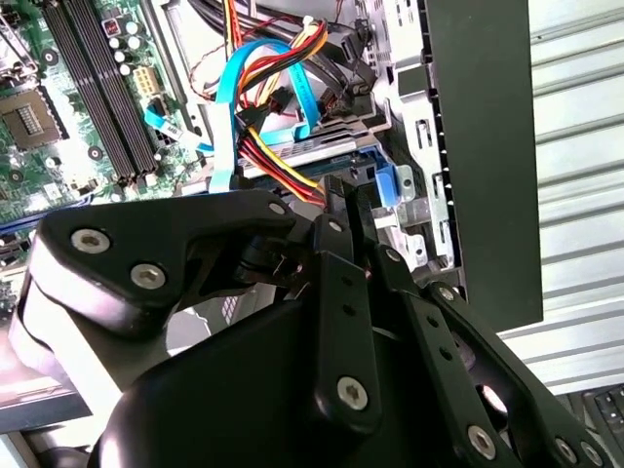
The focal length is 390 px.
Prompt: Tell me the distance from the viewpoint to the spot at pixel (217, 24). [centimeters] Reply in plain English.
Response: From where the picture was taken, the spot at pixel (217, 24) is about 24.7cm away.

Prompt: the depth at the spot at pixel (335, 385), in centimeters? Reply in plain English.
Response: The spot at pixel (335, 385) lies at roughly 6.5cm from the camera.

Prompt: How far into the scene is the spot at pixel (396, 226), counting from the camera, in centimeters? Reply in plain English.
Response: Looking through the camera, the spot at pixel (396, 226) is about 18.8cm away.

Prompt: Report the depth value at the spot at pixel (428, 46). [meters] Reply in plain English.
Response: Seen from the camera, the spot at pixel (428, 46) lies at a depth of 0.145m.

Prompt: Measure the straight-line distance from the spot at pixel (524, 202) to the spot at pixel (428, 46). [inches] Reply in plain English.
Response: The Euclidean distance from the spot at pixel (524, 202) to the spot at pixel (428, 46) measures 3.0in.

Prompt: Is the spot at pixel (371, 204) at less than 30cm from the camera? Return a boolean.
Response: true

